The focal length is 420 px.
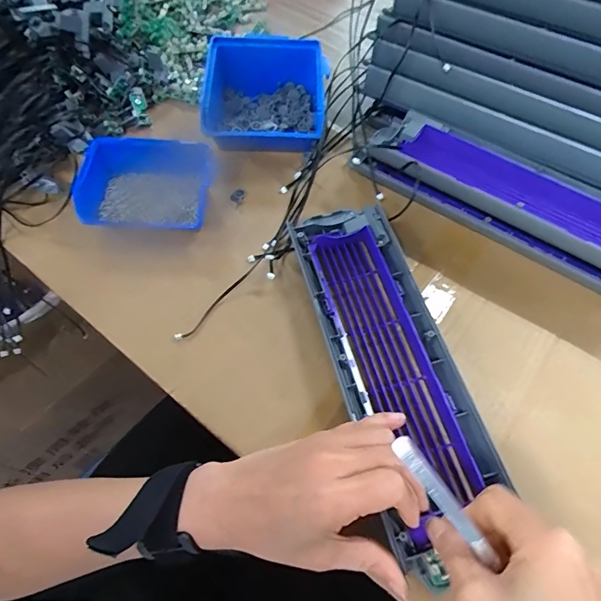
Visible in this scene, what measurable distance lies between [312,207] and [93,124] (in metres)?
0.25

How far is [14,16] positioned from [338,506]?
51.0 cm

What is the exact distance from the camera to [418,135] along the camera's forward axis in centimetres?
39.8

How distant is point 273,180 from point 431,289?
0.19 m

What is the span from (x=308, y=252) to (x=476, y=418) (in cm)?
18.1

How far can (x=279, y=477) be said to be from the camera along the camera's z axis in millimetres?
239

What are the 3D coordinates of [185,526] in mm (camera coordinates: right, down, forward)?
(-68, 135, 248)

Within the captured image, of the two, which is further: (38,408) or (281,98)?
(38,408)

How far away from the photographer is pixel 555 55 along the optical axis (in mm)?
376

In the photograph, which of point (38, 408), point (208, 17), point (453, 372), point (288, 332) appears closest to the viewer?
point (453, 372)

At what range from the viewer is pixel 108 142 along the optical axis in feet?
1.22

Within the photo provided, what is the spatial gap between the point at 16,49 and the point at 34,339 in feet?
1.24

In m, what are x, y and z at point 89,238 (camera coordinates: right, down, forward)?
(-0.185, -0.055, 0.365)

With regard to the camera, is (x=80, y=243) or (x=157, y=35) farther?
(x=157, y=35)

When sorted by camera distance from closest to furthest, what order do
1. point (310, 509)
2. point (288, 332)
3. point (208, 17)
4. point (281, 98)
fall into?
point (310, 509), point (288, 332), point (281, 98), point (208, 17)

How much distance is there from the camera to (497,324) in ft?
1.17

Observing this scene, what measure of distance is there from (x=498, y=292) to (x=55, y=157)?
42.7cm

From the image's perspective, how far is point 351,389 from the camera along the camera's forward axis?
299 millimetres

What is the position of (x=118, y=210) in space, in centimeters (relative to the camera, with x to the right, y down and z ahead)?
(-16.4, -8.1, 37.5)

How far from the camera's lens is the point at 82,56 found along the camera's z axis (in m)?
0.43

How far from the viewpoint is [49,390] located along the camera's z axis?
0.66m

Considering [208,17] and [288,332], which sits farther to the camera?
[208,17]

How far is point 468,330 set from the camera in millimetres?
351
